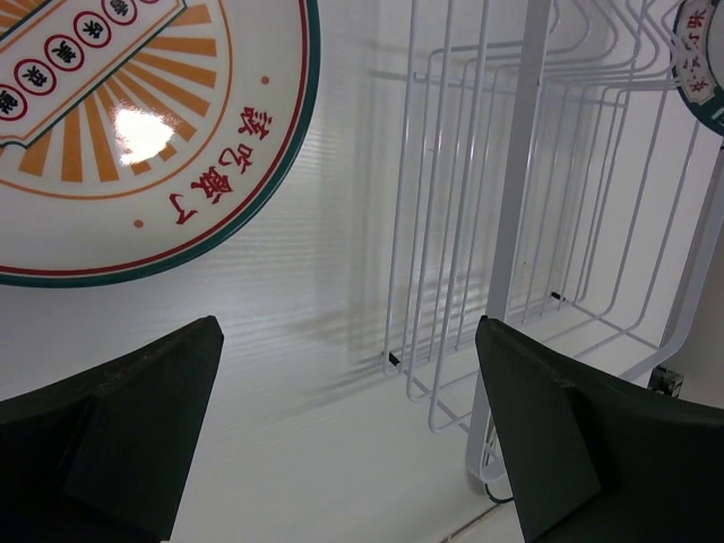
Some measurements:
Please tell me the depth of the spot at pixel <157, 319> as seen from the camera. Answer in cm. 22 cm
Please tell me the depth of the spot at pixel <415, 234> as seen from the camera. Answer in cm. 31 cm
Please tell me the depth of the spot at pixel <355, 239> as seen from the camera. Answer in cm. 28 cm
